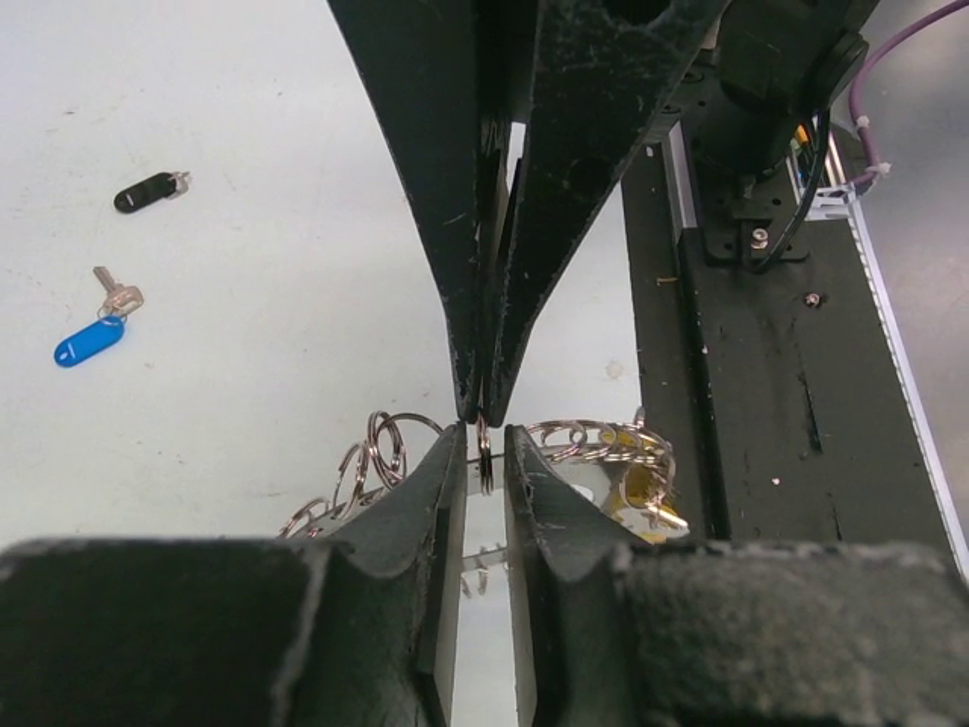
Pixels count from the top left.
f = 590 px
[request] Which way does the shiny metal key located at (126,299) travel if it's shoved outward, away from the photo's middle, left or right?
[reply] Left
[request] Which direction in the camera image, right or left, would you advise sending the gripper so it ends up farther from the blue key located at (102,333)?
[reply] Right
